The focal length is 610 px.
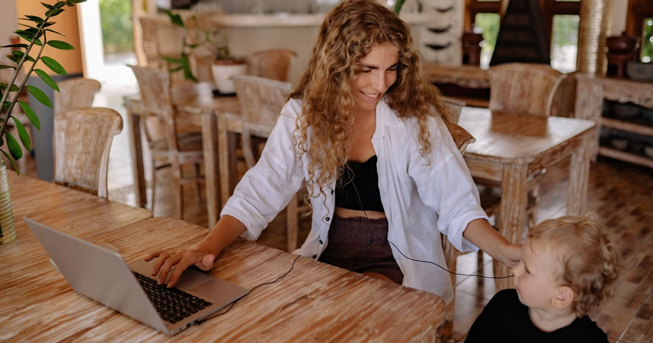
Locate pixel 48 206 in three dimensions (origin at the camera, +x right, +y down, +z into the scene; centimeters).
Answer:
(-80, 10, 176)

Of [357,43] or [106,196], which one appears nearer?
[357,43]

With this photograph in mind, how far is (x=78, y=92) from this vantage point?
2988mm

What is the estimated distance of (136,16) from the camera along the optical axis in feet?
26.0

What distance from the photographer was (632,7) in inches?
194

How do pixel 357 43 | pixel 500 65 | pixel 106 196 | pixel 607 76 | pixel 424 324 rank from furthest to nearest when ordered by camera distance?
pixel 607 76 > pixel 500 65 > pixel 106 196 > pixel 357 43 > pixel 424 324

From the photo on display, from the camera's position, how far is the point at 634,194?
4.13 meters

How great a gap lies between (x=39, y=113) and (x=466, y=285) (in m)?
2.98

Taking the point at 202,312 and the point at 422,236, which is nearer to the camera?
the point at 202,312

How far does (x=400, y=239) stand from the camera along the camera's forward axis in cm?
169

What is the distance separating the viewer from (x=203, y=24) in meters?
5.81

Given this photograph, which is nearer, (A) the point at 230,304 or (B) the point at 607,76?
(A) the point at 230,304

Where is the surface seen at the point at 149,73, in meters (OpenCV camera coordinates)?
(-0.99, -0.55, 3.42)

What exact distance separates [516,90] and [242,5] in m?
4.49

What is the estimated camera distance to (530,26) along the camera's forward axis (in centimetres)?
518

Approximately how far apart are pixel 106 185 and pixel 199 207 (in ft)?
6.53

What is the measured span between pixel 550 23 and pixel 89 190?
458 cm

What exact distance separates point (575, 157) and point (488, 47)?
11.2 ft

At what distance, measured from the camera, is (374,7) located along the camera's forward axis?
1634mm

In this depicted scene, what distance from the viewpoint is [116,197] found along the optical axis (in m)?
4.18

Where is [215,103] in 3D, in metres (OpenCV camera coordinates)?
(-0.64, -0.39, 3.54)

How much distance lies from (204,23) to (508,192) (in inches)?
166

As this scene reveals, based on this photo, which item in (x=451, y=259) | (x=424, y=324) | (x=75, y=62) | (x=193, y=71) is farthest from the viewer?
(x=75, y=62)
